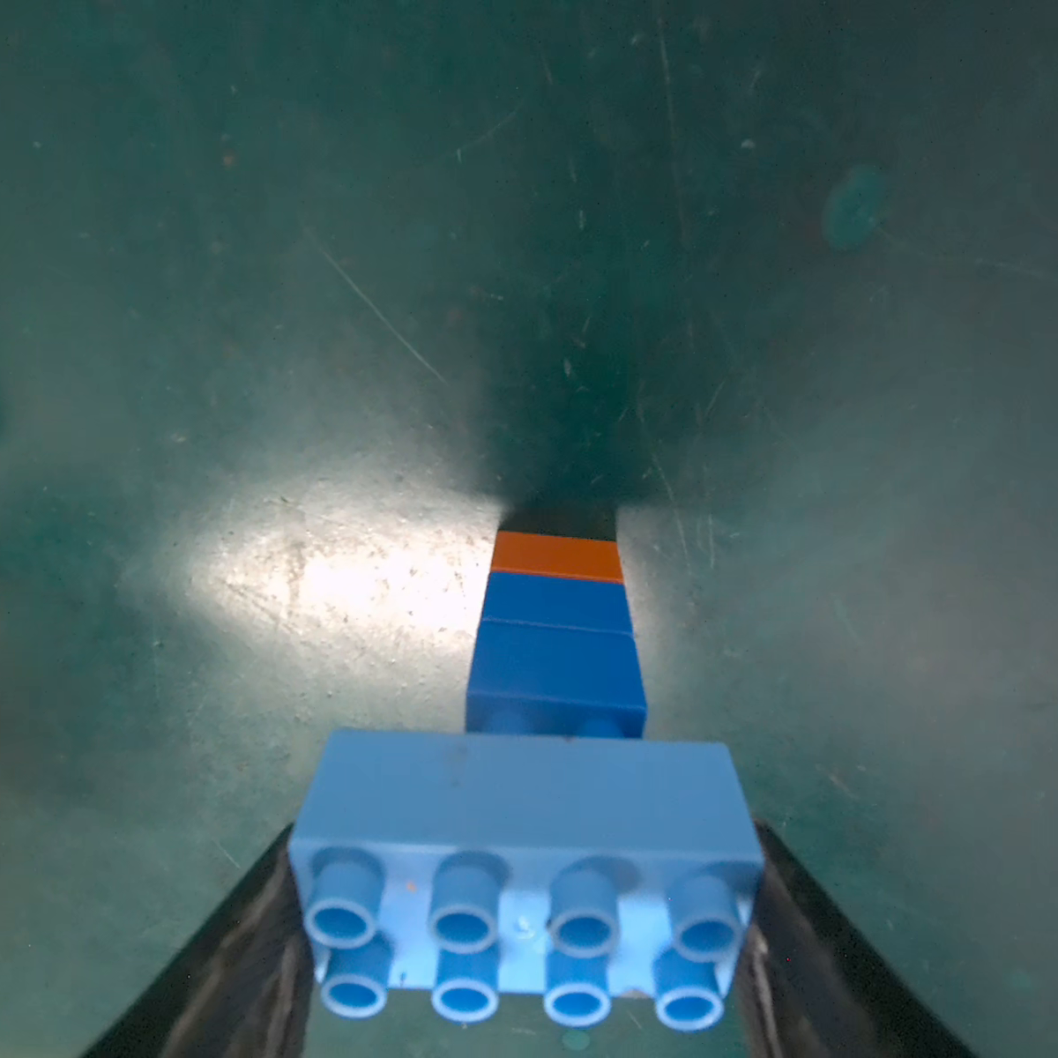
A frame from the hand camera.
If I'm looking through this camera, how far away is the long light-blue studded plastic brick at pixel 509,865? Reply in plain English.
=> The long light-blue studded plastic brick at pixel 509,865 is at a depth of 0.079 m.
